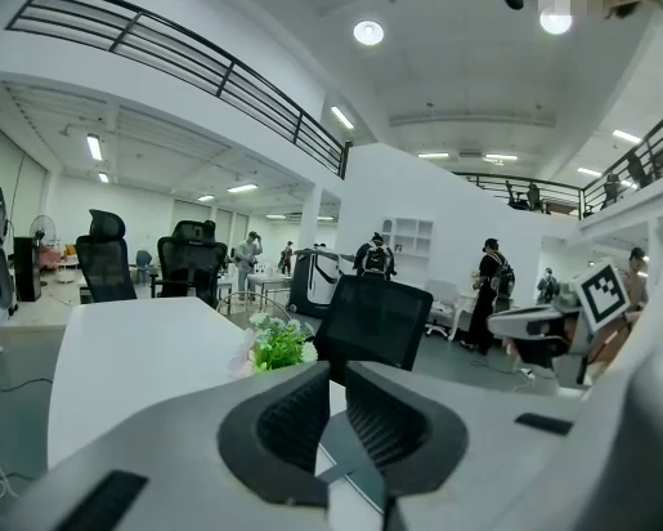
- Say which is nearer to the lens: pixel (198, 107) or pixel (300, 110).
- Pixel (198, 107).
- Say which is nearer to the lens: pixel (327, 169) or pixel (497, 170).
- Pixel (327, 169).
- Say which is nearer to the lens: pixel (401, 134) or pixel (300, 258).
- Pixel (300, 258).
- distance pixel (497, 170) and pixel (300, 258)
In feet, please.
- 25.4 ft.
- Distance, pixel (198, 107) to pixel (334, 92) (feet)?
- 10.8 ft.
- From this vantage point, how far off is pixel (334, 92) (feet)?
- 11.7 ft.
